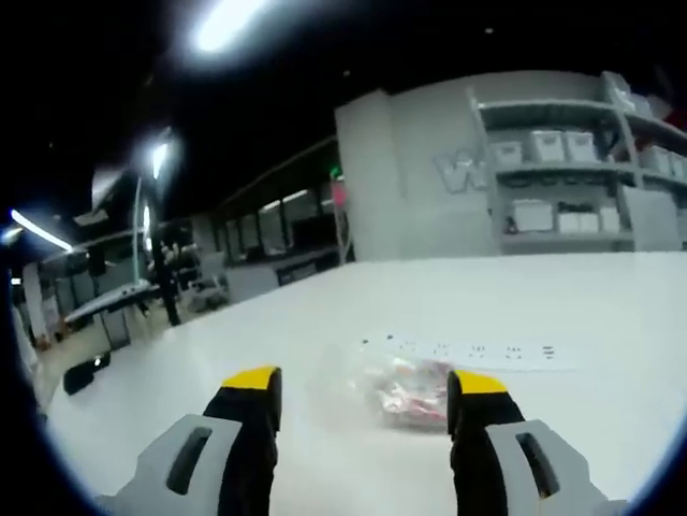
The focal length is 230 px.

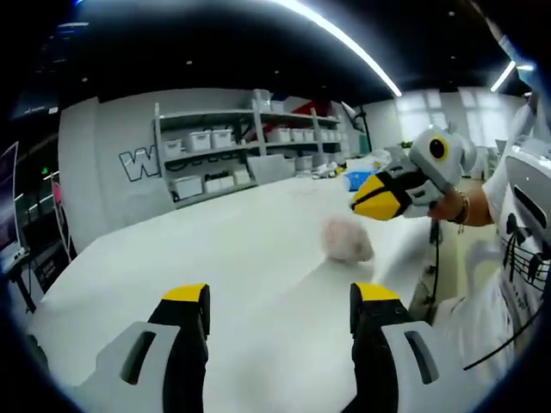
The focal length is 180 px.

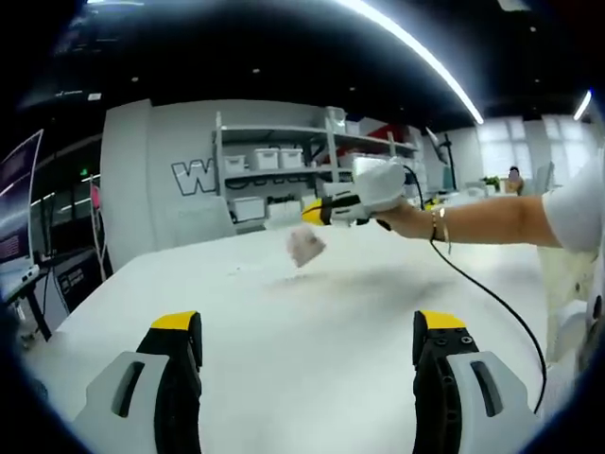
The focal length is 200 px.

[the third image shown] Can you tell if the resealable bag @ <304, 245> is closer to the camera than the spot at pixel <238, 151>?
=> Yes
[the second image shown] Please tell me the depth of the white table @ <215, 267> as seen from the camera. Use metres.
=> That's 0.295 m.
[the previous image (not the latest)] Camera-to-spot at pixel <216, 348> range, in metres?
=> 0.129 m from the camera.
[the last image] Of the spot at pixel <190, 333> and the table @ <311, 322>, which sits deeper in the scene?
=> It's the table @ <311, 322>.
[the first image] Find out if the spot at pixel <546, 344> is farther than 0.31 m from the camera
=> No
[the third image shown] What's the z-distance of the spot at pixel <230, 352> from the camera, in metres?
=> 0.199 m or so.
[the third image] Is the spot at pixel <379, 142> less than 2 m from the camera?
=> No
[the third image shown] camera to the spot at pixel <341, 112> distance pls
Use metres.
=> Approximately 2.677 m.
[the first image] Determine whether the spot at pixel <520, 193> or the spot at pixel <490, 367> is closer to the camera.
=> Closer: the spot at pixel <490, 367>
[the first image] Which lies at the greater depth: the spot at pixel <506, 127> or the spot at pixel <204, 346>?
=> The farther one is the spot at pixel <506, 127>.
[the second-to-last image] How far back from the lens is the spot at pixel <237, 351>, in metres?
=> The camera is 0.125 m from the spot at pixel <237, 351>.
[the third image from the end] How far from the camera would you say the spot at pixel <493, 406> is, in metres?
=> 0.067 m, roughly.
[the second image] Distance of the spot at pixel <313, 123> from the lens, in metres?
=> About 3.498 m.
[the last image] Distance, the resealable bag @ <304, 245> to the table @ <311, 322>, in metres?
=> Around 0.166 m, point to point.
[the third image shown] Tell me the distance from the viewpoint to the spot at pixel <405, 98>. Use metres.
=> Its depth is about 3.022 m.
